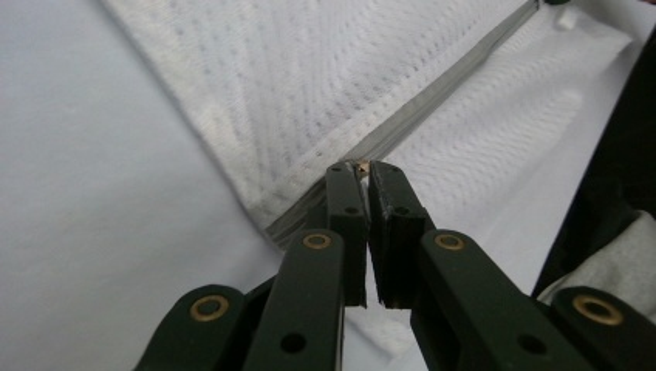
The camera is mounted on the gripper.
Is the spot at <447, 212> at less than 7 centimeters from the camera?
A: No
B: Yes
A: No
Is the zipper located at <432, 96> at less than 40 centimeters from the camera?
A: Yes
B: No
A: Yes
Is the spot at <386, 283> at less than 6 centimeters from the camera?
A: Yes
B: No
B: No
